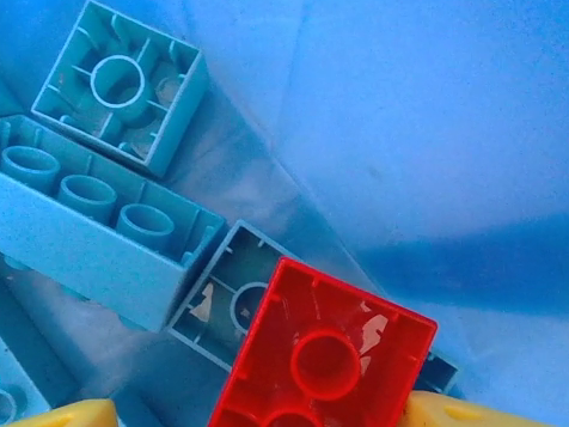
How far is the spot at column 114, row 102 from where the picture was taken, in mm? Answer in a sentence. The spot at column 114, row 102 appears at a camera distance of 125 millimetres.
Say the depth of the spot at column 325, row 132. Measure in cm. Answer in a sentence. The estimated depth of the spot at column 325, row 132 from the camera is 14.2 centimetres.
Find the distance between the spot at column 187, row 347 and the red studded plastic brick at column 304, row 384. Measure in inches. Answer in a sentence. The distance from the spot at column 187, row 347 to the red studded plastic brick at column 304, row 384 is 2.2 inches.
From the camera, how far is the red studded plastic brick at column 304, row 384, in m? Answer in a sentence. From the viewpoint of this photo, the red studded plastic brick at column 304, row 384 is 0.082 metres away.
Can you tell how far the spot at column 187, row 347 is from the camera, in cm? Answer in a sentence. The spot at column 187, row 347 lies at roughly 12.8 centimetres from the camera.
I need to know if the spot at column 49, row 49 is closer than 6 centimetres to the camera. No.
